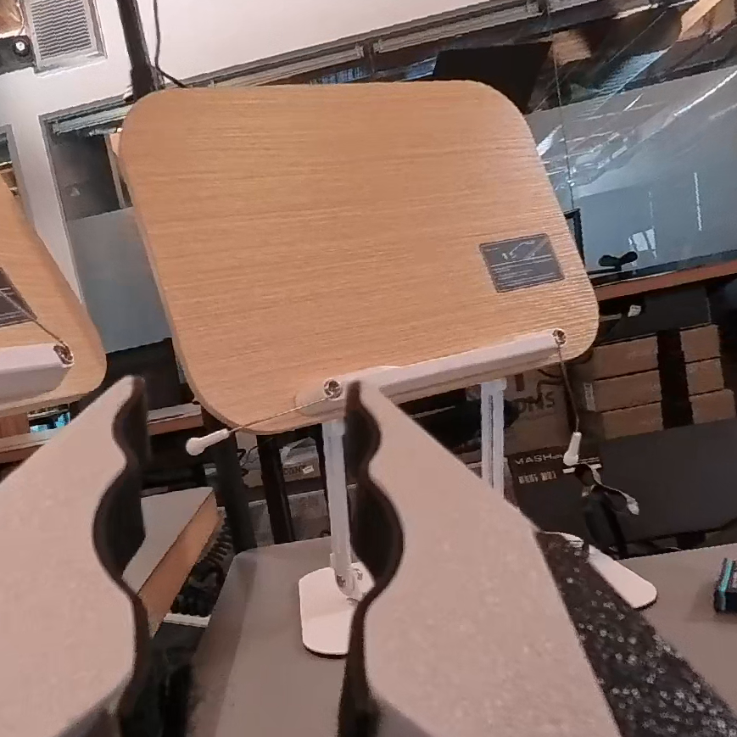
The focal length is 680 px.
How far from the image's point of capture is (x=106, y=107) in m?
3.866

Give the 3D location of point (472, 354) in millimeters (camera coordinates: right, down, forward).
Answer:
(61, -5, 474)

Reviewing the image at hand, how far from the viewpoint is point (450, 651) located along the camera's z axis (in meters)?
0.075

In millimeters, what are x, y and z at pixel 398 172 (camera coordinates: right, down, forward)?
(12, -136, 527)

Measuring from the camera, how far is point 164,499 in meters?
0.623

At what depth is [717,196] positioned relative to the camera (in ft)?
13.906

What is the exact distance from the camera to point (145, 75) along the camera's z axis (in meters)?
0.643

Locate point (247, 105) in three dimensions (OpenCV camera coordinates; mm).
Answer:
(-89, -173, 478)

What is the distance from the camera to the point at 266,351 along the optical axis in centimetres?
42.2

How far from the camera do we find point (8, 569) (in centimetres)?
7.6

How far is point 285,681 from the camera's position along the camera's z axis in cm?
38.8

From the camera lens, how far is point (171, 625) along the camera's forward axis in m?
0.521
